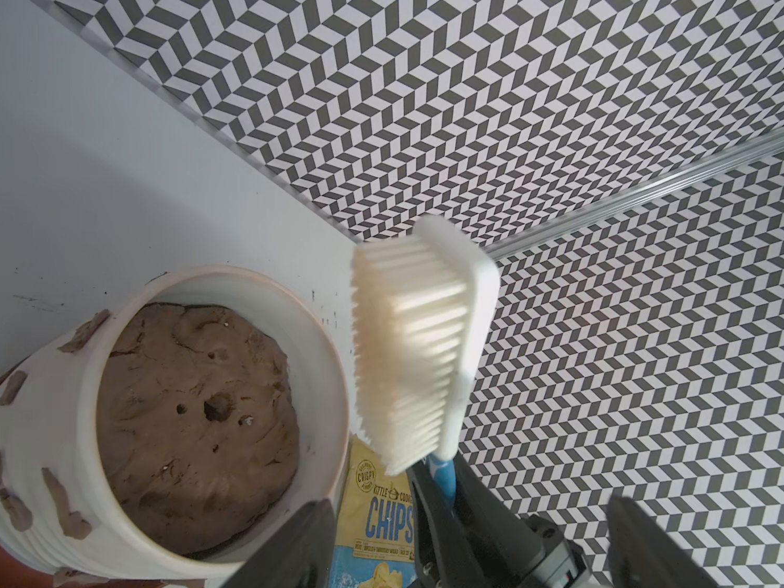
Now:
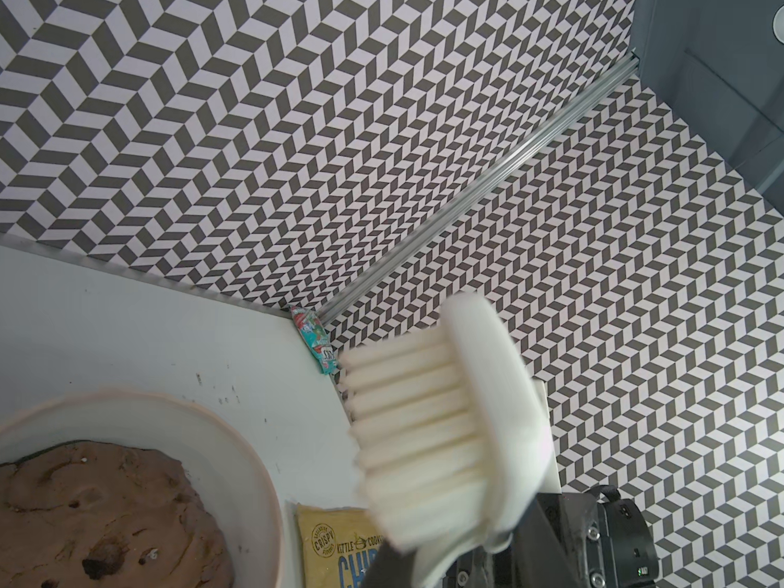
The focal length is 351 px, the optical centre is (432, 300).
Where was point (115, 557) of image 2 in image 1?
[224, 410]
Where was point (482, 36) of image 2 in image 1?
[671, 45]
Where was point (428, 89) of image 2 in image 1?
[591, 89]
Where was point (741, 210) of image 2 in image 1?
out of view
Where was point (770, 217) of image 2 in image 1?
out of view
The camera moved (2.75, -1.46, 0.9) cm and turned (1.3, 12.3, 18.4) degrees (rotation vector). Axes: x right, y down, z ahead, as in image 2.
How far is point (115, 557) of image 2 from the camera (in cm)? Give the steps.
In image 1: (224, 410)
Lens distortion: small, but non-square pixels can throw off triangulation
Depth ~ 24.6 cm
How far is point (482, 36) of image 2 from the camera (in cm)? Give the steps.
In image 1: (671, 45)
Lens distortion: small, but non-square pixels can throw off triangulation
Depth ~ 56.9 cm
